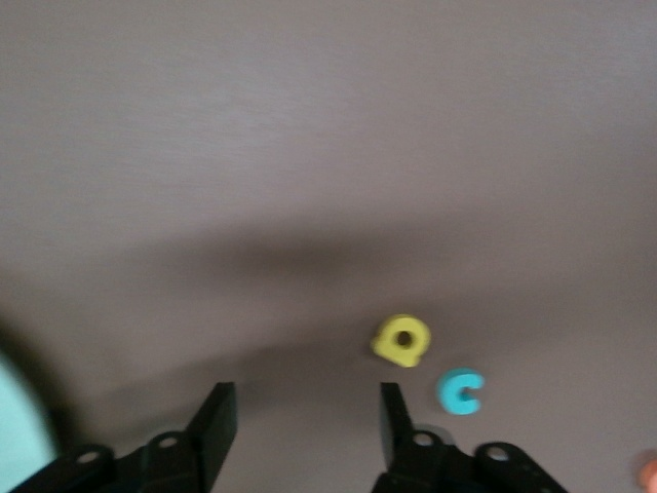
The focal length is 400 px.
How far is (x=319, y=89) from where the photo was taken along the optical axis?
0.190 meters

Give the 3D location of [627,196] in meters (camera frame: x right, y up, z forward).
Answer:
(0.168, 0.031, 0.223)

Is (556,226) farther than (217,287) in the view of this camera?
Yes

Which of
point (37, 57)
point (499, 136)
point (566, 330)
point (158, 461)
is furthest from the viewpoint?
point (566, 330)

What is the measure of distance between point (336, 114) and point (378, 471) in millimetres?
199

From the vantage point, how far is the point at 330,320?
209mm

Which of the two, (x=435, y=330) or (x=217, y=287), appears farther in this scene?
(x=435, y=330)

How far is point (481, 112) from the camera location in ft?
0.666

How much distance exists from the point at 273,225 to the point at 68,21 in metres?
0.124

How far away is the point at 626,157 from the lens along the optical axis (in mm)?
219

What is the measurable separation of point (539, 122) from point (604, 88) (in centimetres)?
4.1

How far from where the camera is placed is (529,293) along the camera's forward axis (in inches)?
8.80

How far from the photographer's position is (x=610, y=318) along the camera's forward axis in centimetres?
23.4

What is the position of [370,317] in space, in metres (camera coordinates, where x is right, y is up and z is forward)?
(0.020, -0.036, 0.212)

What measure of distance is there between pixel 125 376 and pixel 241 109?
0.144 meters

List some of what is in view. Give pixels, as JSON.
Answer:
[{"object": "green plate", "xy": [15, 431]}]

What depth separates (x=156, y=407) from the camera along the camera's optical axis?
20.3cm

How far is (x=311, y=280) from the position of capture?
20.4 centimetres
